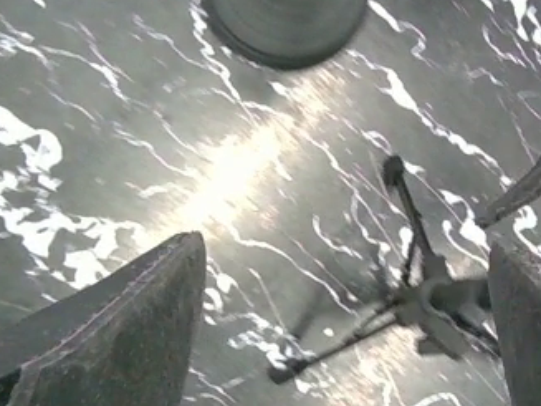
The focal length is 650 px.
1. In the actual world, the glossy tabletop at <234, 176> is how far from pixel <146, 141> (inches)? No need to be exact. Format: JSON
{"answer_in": 2}
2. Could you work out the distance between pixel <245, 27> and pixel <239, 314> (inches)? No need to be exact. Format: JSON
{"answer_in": 7}
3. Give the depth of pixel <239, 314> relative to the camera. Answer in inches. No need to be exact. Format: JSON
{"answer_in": 16}
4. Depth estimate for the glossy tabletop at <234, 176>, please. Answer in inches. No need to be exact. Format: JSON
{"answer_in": 17}
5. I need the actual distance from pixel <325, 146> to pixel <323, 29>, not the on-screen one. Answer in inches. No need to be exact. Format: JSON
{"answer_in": 3}
